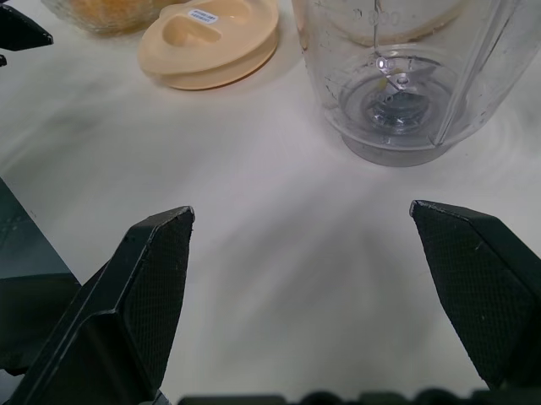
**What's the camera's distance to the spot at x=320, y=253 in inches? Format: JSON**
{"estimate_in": 6.7}

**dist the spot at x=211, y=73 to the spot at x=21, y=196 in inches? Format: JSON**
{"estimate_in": 6.6}

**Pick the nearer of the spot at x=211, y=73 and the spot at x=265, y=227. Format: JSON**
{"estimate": "spot at x=265, y=227"}

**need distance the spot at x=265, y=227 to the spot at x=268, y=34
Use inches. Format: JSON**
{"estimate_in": 6.7}

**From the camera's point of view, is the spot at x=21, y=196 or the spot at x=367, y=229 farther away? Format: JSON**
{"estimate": "spot at x=21, y=196"}

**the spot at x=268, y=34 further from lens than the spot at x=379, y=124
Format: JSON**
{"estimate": true}

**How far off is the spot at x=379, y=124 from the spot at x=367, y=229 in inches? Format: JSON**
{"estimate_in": 2.2}

